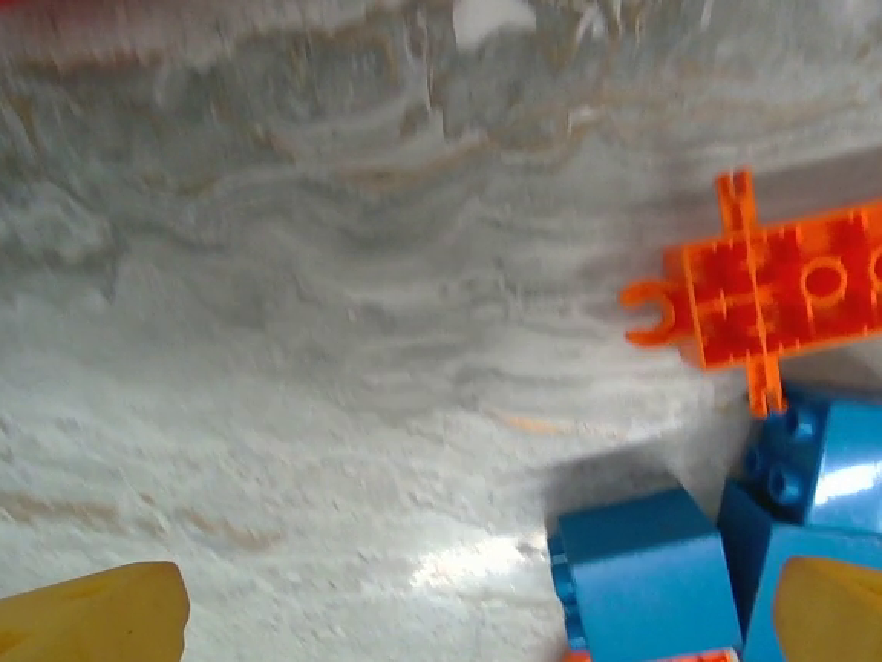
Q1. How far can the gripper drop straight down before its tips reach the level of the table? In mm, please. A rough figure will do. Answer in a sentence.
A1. The fingertips are 86 millimetres off the table.

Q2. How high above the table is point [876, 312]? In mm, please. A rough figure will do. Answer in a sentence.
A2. Measured up from the table, point [876, 312] is at 19 millimetres.

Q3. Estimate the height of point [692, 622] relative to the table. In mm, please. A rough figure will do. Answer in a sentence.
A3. Point [692, 622] is 33 millimetres above the table.

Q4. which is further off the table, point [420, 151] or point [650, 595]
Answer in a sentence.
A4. Of point [420, 151] and point [650, 595], point [650, 595] is higher.

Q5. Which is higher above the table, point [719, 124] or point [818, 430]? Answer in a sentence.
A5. Of point [719, 124] and point [818, 430], point [818, 430] is higher.

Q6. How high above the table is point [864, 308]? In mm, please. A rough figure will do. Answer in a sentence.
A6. Point [864, 308] is 19 millimetres above the table.

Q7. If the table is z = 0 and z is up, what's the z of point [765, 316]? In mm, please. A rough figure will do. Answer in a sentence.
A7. Measured up from the table, point [765, 316] is at 17 millimetres.

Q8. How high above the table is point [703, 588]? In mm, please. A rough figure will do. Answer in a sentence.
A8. Measured up from the table, point [703, 588] is at 33 millimetres.

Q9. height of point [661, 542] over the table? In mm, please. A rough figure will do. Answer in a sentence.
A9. Measured up from the table, point [661, 542] is at 31 millimetres.

